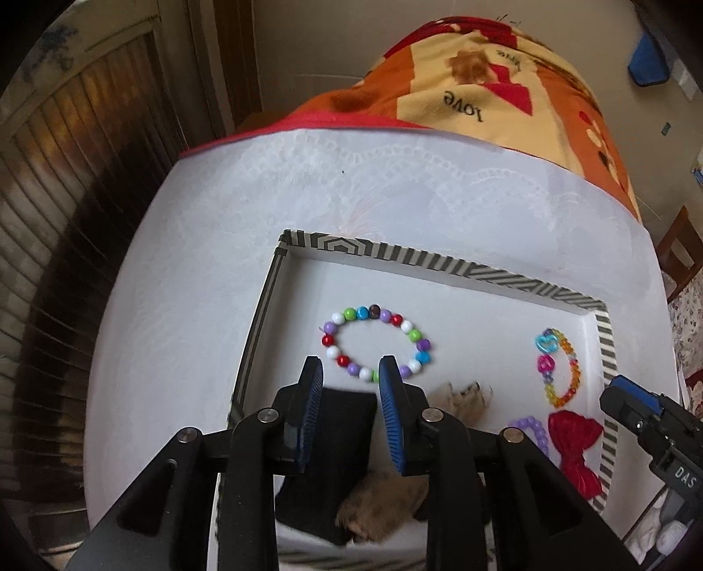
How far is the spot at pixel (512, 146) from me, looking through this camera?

229 mm.

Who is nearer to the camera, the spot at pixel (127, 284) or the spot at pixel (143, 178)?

The spot at pixel (127, 284).

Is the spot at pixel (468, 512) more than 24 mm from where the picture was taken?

Yes.

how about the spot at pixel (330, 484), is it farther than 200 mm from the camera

No.

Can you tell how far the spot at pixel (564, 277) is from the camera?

221 mm.

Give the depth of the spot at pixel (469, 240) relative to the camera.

220 mm.

